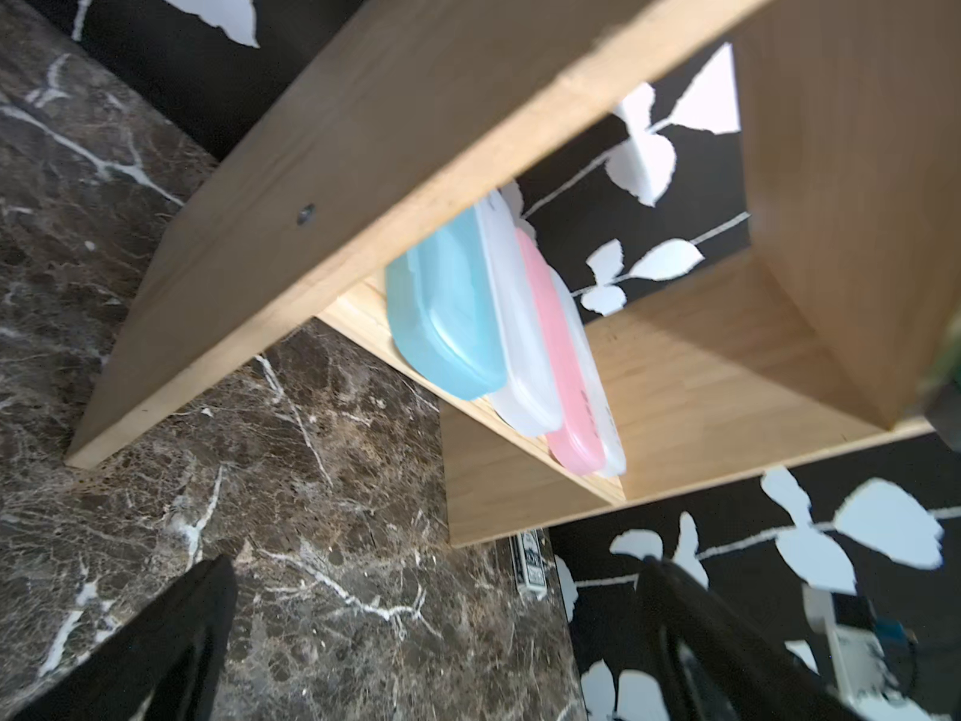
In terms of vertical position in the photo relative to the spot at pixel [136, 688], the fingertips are further up.
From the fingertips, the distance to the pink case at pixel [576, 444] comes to 19.6 centimetres.
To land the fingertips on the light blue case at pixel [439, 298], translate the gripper 0.2 centimetres left, 2.7 centimetres up and 10.4 centimetres forward.
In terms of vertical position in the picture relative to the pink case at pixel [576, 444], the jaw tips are further down.
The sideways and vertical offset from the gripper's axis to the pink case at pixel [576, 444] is 8.9 centimetres right and 8.6 centimetres down.
